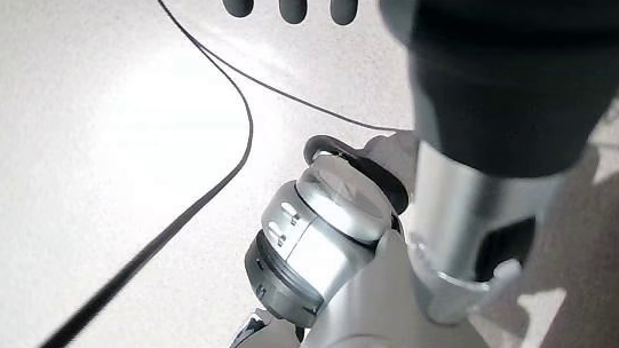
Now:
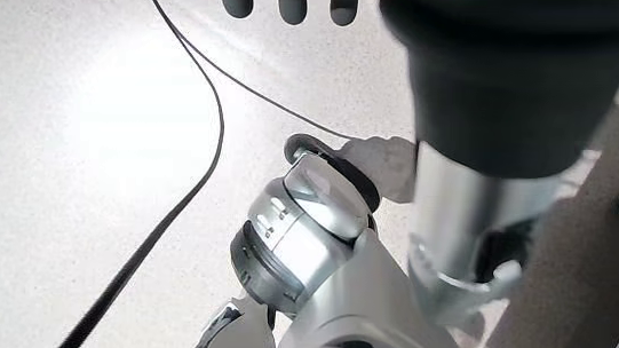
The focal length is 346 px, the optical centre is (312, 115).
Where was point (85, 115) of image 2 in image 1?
[107, 135]
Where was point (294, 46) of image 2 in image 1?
[304, 45]
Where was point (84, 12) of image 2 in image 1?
[97, 35]
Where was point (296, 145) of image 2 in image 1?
[316, 147]
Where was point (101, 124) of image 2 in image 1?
[122, 143]
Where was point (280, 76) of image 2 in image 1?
[293, 78]
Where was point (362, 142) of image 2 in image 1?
[385, 139]
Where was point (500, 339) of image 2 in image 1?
[555, 341]
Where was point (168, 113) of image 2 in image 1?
[185, 127]
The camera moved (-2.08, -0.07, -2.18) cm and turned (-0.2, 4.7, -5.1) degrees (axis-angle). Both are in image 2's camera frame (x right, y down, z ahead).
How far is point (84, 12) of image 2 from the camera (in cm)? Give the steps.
In image 1: (97, 35)
Lens distortion: small
Without the rotation = (97, 35) rotated by (0.2, -4.7, 5.1) degrees = (64, 8)
Disparity in x = 64 - 84 = -20 px
Pixels from centre = 64 - 312 = -248 px
Depth = (focal length * move right - pixels from centre * move ahead) / disparity = (346 * (-2.08) - (-248) * (-2.18)) / (-20) = (-719.68 - 540.64) / (-20) = -1260.32 / (-20) = 63.0 cm
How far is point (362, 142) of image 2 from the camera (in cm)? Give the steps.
In image 1: (385, 139)
Lens distortion: small
Without the rotation = (385, 139) rotated by (0.2, -4.7, 5.1) degrees = (353, 143)
Disparity in x = 353 - 362 = -9 px, too small to triangulate
Estimated depth: about 62.8 cm
